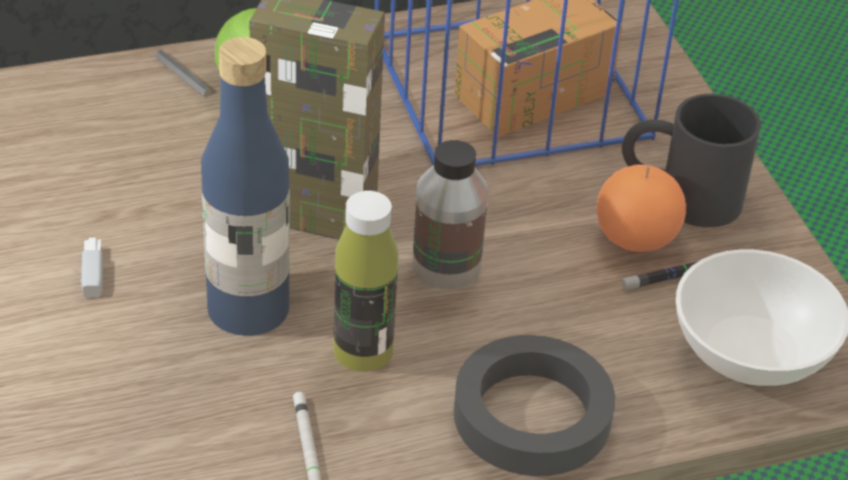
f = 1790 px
### depth of the bottle at pixel (245, 200)
[A] 1.20 m [B] 0.71 m [C] 0.42 m
[A] 1.20 m

### how far is the plug at pixel (92, 269) from the box at pixel (323, 103) in real life
[A] 0.76 m [B] 0.40 m [C] 0.21 m
[C] 0.21 m

### Estimate how far from the lens the box at pixel (323, 103) is.
[A] 2.24 m [B] 1.28 m
[B] 1.28 m

### Estimate how far from the lens the plug at pixel (92, 269) is.
[A] 2.79 m [B] 1.31 m
[B] 1.31 m

